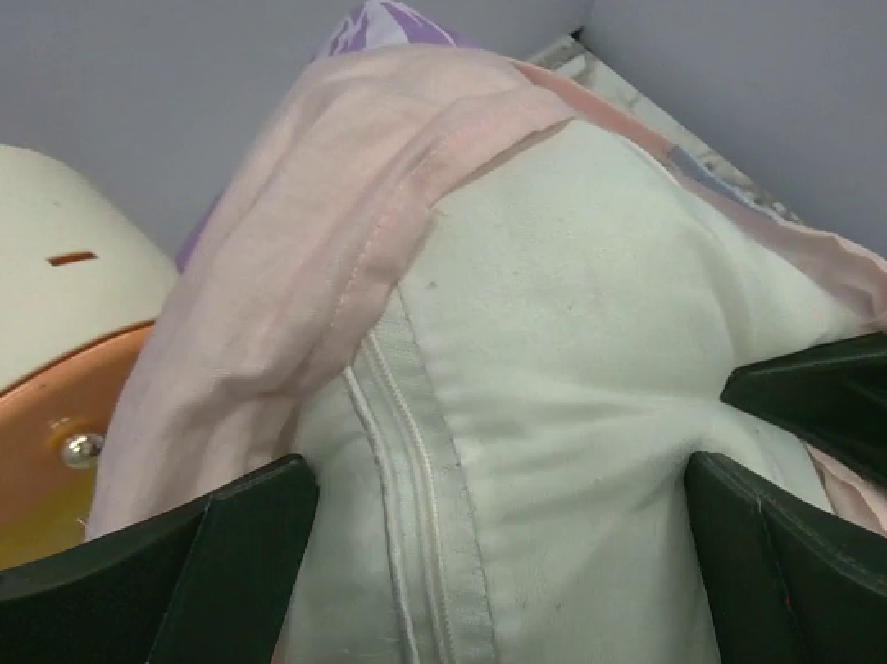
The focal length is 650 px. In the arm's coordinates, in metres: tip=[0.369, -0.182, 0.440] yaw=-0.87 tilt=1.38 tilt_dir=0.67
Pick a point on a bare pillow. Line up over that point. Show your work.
Bare pillow: at (574, 395)
Where the gripper would land: (499, 467)
Offset right in the picture ≈ 0.014 m
Offset up in the picture ≈ 0.010 m
Picture right, in the arm's axes = (cos(yaw), sin(yaw)) = (cos(-0.87), sin(-0.87)) = (0.645, -0.764)
Picture up, in the arm's axes = (-sin(yaw), cos(yaw)) = (0.764, 0.645)
Move = offset right × picture right + offset up × picture up = 0.014 × (0.645, -0.764) + 0.010 × (0.764, 0.645) = (0.017, -0.004) m
Goal = tip + move = (0.369, -0.182) + (0.017, -0.004) = (0.386, -0.186) m
Length of the move = √(0.017² + (-0.004)²) = 0.017 m
Lined up to begin with (within 0.02 m)? 0.017 < 0.02, so yes
